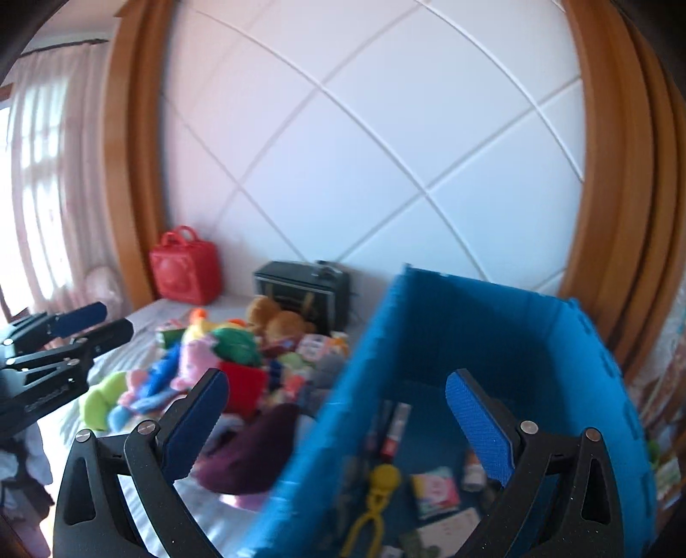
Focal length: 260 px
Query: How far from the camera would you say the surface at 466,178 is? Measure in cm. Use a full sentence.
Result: The camera is separated from the surface at 466,178 by 58 centimetres.
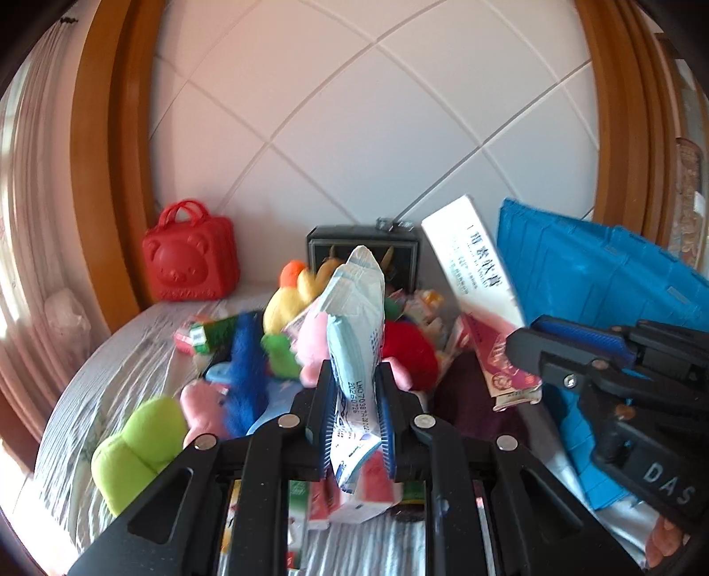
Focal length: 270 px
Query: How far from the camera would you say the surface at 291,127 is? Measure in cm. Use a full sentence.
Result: The camera is separated from the surface at 291,127 by 62 centimetres.
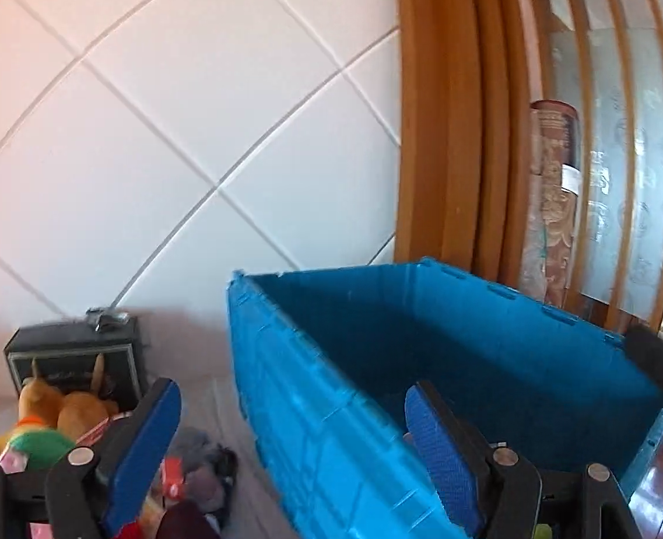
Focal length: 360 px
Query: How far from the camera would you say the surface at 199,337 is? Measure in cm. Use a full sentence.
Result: The camera is separated from the surface at 199,337 by 75 centimetres.
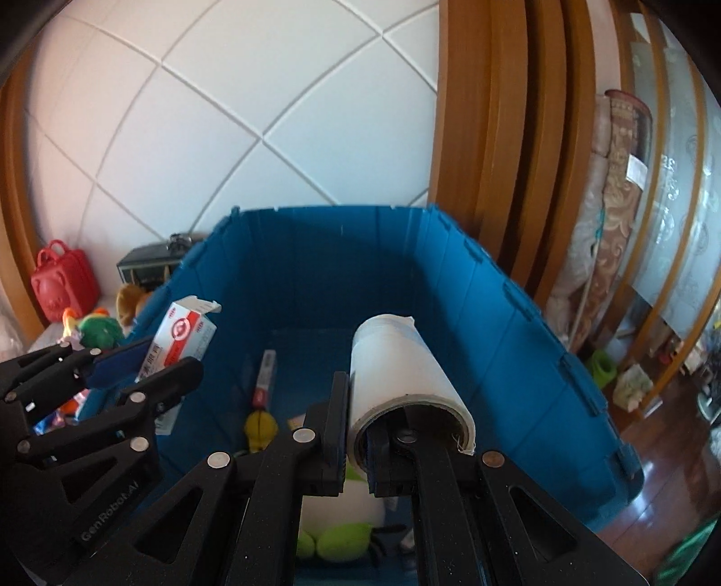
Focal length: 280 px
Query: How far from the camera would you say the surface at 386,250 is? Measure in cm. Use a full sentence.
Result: The camera is separated from the surface at 386,250 by 57 centimetres.
